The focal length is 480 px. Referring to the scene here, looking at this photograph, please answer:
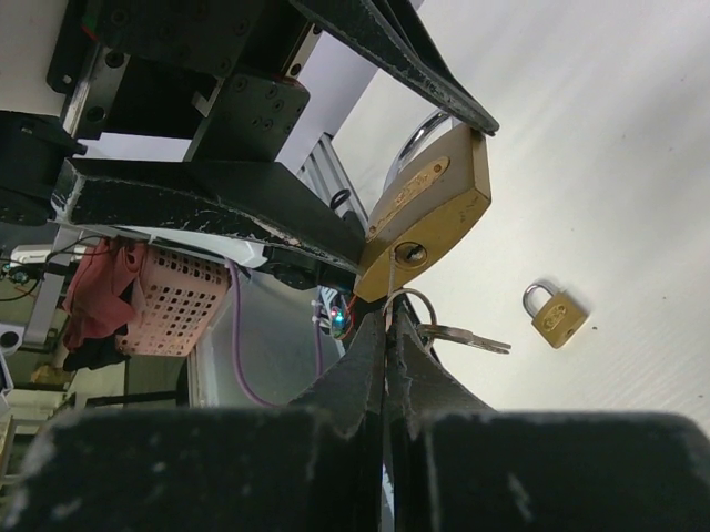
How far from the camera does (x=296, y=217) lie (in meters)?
0.204

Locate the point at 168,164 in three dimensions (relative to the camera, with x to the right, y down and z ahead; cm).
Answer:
(-7.0, -3.8, 18.6)

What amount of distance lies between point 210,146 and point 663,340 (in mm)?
320

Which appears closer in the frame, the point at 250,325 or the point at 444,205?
the point at 444,205

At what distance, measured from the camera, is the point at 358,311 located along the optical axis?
60.2 cm

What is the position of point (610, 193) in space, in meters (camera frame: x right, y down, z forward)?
(0.214, -0.061, 0.383)

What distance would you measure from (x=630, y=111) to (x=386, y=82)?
1.333ft

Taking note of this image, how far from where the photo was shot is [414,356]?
0.102 meters

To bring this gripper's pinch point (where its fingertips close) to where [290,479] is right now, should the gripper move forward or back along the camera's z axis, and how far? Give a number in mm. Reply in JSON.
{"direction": "back", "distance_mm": 117}

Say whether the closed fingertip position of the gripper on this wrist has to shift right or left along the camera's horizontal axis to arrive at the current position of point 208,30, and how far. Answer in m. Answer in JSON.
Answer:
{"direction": "left", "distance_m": 0.058}

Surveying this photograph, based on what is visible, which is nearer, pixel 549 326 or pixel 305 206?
pixel 305 206

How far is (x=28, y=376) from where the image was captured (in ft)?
16.158

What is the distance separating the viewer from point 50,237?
0.821 meters

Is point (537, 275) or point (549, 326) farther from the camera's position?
point (537, 275)

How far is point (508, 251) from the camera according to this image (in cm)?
45.3

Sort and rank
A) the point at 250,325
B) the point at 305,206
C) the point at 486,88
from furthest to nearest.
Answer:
1. the point at 250,325
2. the point at 486,88
3. the point at 305,206

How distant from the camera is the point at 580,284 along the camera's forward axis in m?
0.383

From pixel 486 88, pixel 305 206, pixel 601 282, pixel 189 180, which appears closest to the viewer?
pixel 189 180

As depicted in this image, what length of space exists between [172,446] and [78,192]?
0.147 metres

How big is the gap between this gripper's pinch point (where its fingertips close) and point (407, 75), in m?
0.084

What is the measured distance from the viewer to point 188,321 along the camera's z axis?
0.986m

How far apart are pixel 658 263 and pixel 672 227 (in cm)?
2.8

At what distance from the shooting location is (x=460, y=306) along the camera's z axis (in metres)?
0.484

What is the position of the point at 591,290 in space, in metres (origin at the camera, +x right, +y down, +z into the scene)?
(0.193, 0.020, 0.375)

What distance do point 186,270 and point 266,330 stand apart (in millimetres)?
226

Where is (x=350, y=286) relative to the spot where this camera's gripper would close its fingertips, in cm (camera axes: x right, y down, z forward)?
(-1.5, 0.9, 45.8)

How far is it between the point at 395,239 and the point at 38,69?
0.392 feet
